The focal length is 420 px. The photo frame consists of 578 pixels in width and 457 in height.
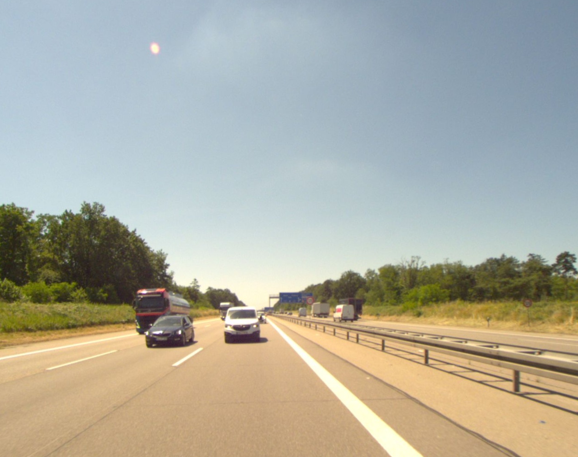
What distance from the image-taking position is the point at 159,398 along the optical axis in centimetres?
754

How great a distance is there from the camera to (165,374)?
10.6 metres

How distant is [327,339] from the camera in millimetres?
21719

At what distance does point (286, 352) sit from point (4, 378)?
365 inches

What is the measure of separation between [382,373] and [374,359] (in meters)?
2.97

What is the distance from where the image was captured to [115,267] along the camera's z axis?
231 ft

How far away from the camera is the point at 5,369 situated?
12.4 m

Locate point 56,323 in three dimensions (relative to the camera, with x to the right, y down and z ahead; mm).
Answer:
(-18103, 7211, 30365)

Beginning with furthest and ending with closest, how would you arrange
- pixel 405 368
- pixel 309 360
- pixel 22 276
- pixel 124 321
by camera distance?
pixel 22 276 > pixel 124 321 > pixel 309 360 > pixel 405 368

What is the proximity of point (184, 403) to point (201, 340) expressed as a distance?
16.7 meters

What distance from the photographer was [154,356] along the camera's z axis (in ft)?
50.0

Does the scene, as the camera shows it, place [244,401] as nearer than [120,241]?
Yes

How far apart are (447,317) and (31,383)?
5483 centimetres

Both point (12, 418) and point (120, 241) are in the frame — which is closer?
point (12, 418)

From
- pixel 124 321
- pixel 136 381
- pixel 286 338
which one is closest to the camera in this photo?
pixel 136 381

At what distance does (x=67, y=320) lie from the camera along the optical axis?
32.8m

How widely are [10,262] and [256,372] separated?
245 ft

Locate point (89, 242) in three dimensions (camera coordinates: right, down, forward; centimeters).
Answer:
(-3303, 223, 6744)

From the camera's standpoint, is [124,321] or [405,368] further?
[124,321]

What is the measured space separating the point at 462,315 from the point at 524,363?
4970cm

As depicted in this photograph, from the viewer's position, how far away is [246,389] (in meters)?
8.19

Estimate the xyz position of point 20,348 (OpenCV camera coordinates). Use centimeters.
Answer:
(-1476, 641, 2104)

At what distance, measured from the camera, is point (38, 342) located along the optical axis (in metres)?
23.9
